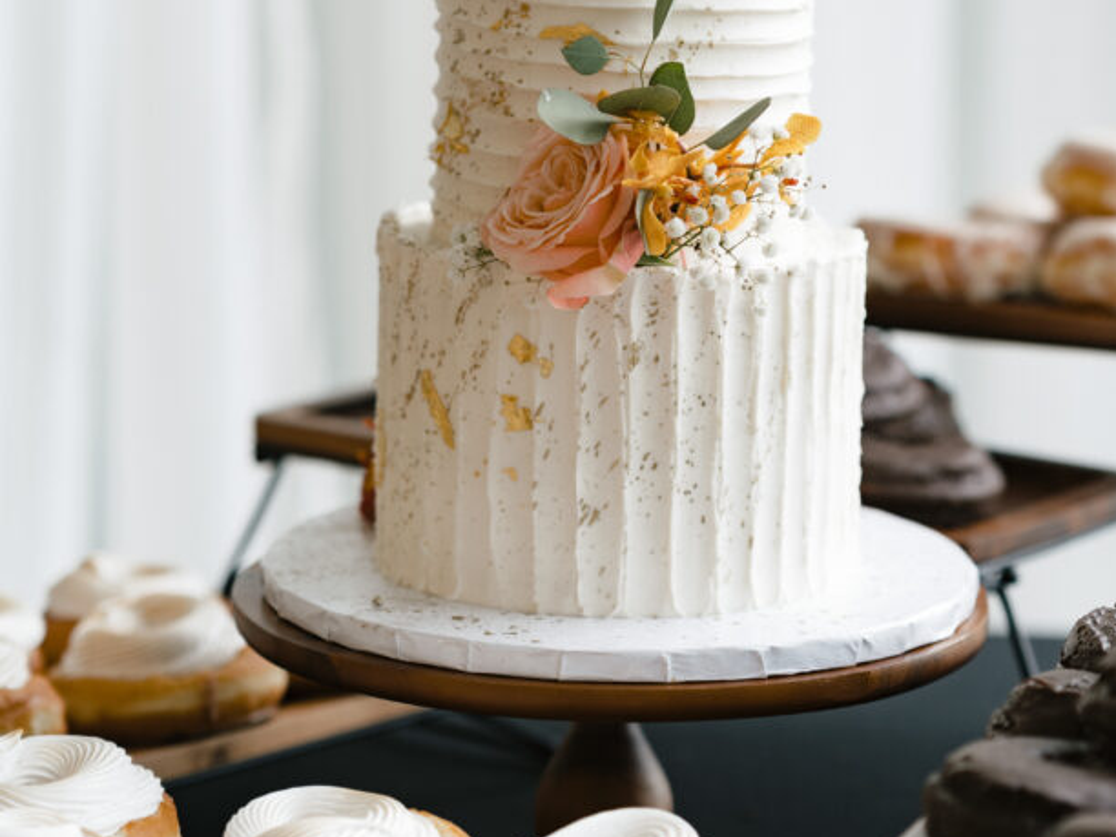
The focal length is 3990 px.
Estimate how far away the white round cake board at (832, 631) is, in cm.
152.2
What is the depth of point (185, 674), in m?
1.76
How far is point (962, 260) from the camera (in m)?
1.89
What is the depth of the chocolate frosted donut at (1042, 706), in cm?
138.6
